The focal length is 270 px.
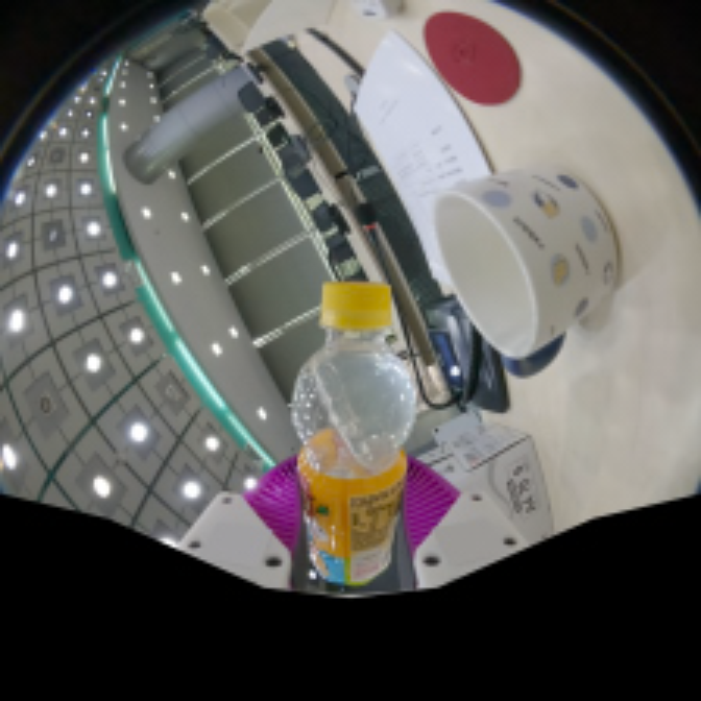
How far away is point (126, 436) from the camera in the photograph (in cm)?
152.9

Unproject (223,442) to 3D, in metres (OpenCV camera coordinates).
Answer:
(-1.522, 1.115, 2.891)

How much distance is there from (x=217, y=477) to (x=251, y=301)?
3.382 meters

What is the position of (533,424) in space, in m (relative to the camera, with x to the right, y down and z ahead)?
(0.245, 0.100, 0.297)

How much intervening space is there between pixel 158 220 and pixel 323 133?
354.5 centimetres

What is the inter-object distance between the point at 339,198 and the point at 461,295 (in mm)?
1342

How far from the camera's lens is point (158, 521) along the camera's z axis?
1.338m

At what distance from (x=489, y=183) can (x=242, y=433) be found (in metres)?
3.854

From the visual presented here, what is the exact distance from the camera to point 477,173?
6.60 inches

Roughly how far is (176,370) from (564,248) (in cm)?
332.6

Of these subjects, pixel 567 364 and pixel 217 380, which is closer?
pixel 567 364

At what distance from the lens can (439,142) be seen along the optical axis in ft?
0.598

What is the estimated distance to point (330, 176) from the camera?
1.218m

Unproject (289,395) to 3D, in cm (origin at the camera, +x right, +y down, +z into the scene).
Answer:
(-121.0, 91.0, 525.4)

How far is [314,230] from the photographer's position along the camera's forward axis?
465.5cm

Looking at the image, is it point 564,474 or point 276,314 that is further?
point 276,314

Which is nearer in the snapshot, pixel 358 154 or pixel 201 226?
pixel 358 154

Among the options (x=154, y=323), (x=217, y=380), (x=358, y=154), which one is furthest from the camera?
(x=217, y=380)

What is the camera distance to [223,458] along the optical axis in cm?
271.1

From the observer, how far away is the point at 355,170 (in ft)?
4.677

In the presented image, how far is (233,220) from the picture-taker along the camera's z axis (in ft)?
14.997

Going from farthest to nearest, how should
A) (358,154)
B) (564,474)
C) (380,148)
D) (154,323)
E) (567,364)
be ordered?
1. (154,323)
2. (358,154)
3. (380,148)
4. (564,474)
5. (567,364)

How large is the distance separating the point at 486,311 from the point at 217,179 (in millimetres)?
6178
